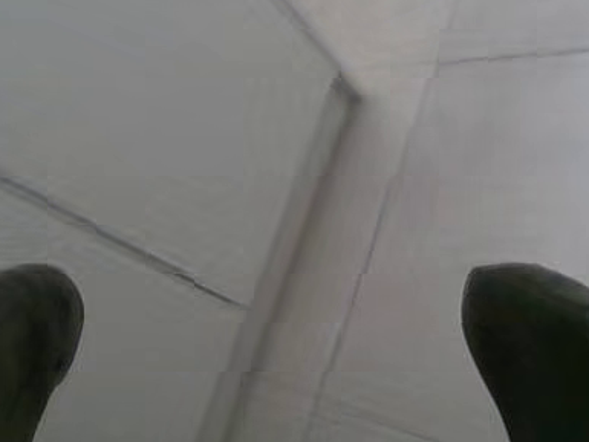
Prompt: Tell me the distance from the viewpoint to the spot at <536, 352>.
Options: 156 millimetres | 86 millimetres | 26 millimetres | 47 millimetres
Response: 86 millimetres

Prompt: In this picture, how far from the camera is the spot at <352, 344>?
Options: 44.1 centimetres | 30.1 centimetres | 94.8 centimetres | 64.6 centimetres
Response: 94.8 centimetres

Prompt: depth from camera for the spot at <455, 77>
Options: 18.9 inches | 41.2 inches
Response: 41.2 inches

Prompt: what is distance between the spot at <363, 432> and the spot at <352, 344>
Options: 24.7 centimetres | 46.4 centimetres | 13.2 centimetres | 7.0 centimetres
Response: 13.2 centimetres

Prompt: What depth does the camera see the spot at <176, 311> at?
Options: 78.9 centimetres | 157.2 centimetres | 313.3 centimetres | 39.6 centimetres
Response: 78.9 centimetres

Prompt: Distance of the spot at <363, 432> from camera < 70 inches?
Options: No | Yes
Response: Yes

